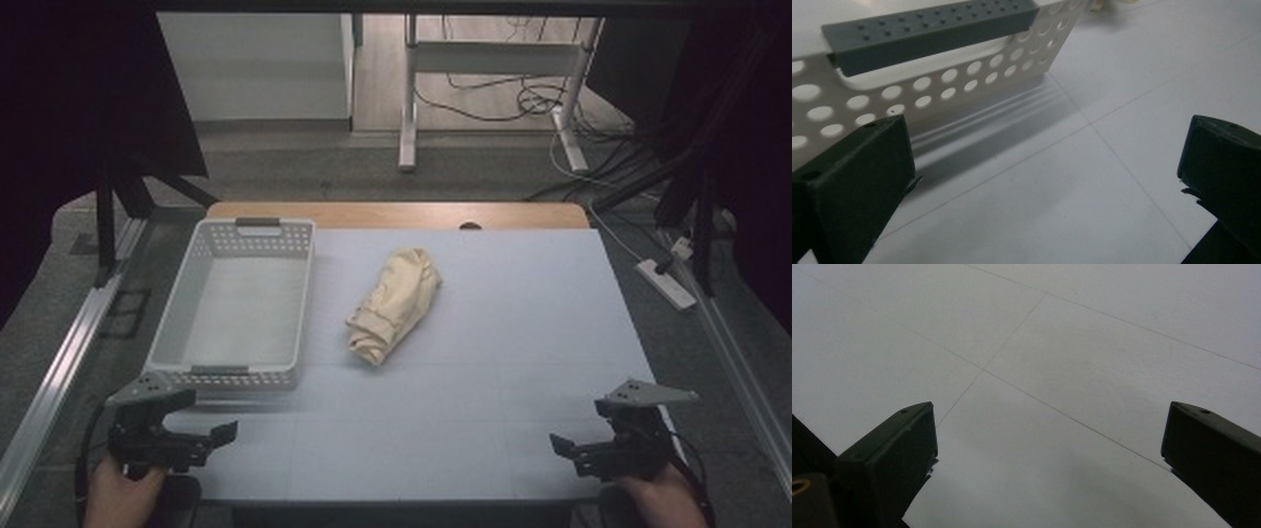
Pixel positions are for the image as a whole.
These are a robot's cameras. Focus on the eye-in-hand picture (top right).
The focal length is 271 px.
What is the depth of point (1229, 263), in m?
0.182
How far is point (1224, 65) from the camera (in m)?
0.294
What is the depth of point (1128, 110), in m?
0.220
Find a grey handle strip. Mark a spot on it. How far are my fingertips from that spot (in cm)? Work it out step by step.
Where the fingertips would meet: pixel (1040, 137), depth ≈ 10.8 cm
Grey handle strip: pixel (930, 31), depth ≈ 9.1 cm
Forward = object depth − fingertip depth = 9.1 − 10.8 = -1.7 cm
Right of the fingertips ≈ -3.8 cm
Down from the fingertips ≈ -3.5 cm
Distance = √(forward² + right² + down²) = √((-1.7)² + (-3.8)² + (-3.5)²) = 5.4 cm
